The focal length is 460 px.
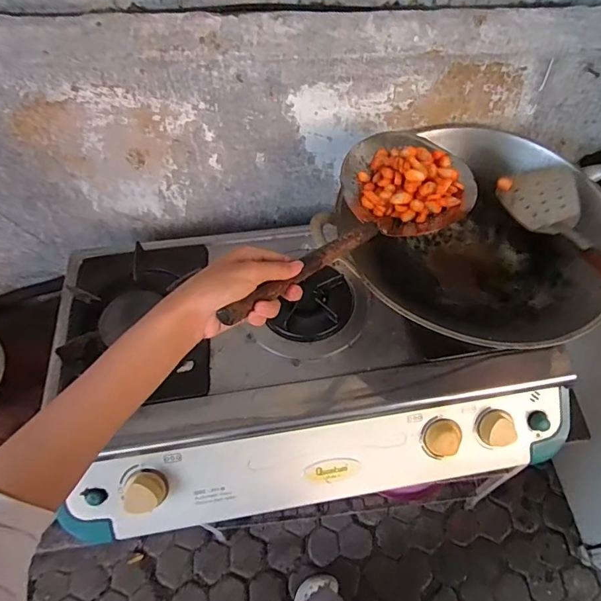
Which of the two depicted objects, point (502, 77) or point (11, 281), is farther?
point (11, 281)

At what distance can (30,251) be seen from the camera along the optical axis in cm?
88.8

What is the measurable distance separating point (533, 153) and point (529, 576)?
1214 millimetres

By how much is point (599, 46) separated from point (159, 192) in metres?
0.696

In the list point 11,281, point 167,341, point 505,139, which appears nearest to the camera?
point 167,341

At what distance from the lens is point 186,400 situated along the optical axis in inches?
24.93

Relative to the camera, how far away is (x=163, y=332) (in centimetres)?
36.6

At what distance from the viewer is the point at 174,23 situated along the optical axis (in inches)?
24.05

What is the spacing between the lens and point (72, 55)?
1.992 feet

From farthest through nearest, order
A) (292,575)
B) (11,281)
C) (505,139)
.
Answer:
(292,575), (11,281), (505,139)

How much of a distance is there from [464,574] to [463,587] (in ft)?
0.103

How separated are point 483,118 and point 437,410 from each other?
0.457 meters

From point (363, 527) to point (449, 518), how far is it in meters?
0.261

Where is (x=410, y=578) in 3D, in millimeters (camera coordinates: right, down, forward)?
(316, 787, 1267)

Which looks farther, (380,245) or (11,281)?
(11,281)

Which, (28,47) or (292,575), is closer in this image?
(28,47)

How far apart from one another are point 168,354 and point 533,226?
18.95 inches

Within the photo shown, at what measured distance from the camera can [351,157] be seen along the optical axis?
0.612 meters

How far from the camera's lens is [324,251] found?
0.472 meters

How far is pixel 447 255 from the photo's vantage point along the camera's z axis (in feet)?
2.277

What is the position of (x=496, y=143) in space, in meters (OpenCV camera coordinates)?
(0.299, -0.237, 0.674)

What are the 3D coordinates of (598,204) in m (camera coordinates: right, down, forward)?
(0.411, -0.133, 0.593)

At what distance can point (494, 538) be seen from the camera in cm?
130.1
